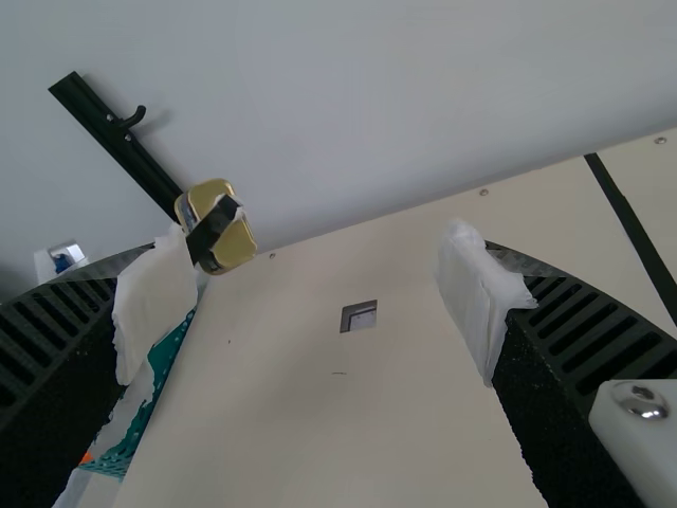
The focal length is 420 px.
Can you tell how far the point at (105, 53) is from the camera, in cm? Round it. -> 68 cm
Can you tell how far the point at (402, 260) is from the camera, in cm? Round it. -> 70 cm
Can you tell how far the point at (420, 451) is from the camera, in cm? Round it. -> 48 cm
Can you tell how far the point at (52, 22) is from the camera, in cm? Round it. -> 66 cm
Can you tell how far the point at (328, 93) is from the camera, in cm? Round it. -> 70 cm
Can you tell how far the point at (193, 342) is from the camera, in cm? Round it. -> 82 cm
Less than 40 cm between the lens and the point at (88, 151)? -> No
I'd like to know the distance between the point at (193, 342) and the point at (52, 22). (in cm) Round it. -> 59 cm
